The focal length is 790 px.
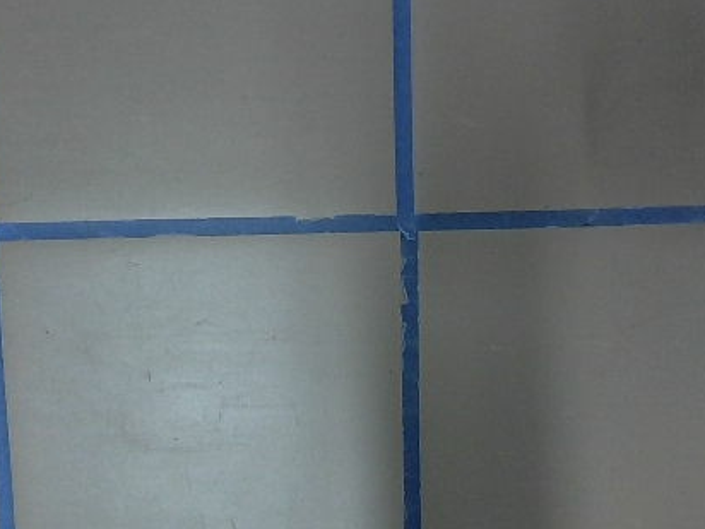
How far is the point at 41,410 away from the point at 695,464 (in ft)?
1.268

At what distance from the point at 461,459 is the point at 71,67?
0.316 meters

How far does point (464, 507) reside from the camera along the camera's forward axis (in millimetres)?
470

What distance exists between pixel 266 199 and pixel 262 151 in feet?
0.088

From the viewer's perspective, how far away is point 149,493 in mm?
466

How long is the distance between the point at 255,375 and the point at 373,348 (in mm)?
71

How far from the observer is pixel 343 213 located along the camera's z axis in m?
0.452

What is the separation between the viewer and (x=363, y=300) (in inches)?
18.00

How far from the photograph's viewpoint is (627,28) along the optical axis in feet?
1.460

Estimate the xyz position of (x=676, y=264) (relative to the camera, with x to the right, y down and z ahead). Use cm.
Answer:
(18.5, 0.0, 45.7)

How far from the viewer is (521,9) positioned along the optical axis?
44.3cm

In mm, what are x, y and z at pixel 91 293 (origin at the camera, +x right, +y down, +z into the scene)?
(-150, 17, 455)

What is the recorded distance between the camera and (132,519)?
468mm

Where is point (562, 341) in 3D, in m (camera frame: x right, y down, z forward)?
(0.121, 0.045, 0.461)

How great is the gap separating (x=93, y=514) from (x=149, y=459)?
49mm

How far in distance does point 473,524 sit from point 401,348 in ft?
0.380

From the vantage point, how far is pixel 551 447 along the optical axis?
1.531 feet

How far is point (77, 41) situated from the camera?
44.2 centimetres
